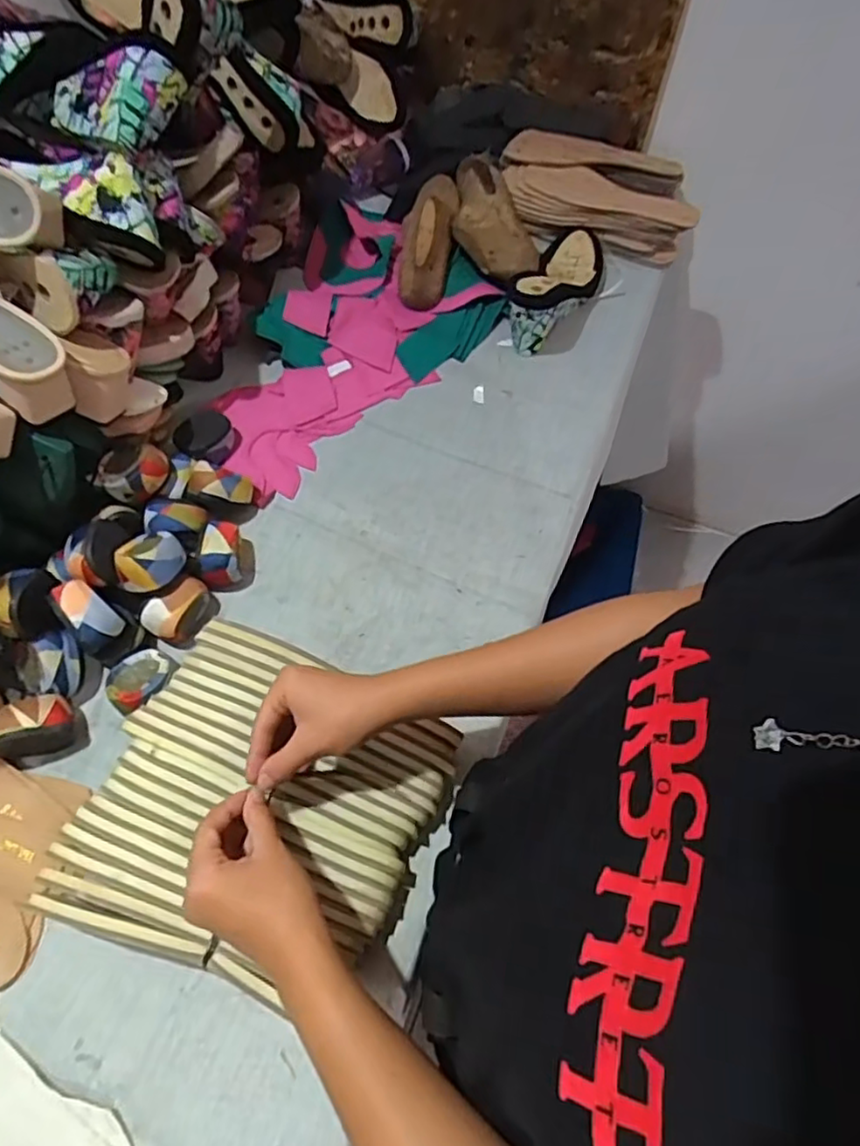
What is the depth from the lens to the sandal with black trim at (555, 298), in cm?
81.0
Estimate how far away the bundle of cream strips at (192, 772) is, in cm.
50.2
